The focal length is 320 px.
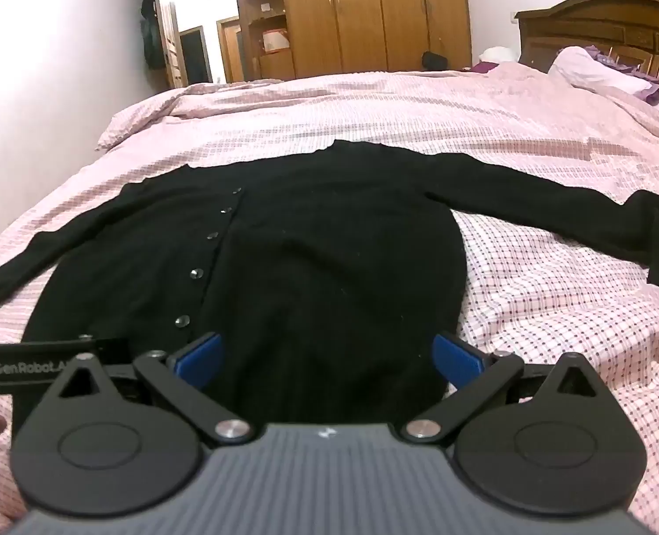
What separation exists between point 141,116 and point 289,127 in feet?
2.62

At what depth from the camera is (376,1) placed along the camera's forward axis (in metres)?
2.12

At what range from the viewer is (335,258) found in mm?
256

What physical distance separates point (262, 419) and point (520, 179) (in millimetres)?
363

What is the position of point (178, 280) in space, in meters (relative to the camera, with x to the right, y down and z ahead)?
(-0.130, 0.012, 0.260)

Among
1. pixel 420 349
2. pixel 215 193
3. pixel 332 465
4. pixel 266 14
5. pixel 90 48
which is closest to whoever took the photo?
pixel 332 465

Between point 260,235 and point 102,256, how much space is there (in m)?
0.20

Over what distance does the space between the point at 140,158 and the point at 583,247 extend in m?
0.84

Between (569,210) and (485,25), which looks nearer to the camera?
(569,210)

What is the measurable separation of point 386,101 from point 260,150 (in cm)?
44.7

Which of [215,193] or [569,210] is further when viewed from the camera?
[215,193]

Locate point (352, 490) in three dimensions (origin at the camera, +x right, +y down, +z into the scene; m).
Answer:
(0.004, 0.034, 0.041)

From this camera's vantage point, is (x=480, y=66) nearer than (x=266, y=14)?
Yes

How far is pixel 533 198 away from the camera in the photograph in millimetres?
296

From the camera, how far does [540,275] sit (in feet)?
0.72

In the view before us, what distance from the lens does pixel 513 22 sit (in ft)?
5.09

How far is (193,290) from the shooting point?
0.25m

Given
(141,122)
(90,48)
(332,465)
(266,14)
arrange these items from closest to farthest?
(332,465) < (141,122) < (90,48) < (266,14)

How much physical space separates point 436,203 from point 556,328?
18.0 cm

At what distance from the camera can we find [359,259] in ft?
0.84

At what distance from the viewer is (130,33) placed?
6.476ft

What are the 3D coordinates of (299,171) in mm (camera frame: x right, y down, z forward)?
(-41, -131, 431)

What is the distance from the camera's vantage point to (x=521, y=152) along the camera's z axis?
0.44m
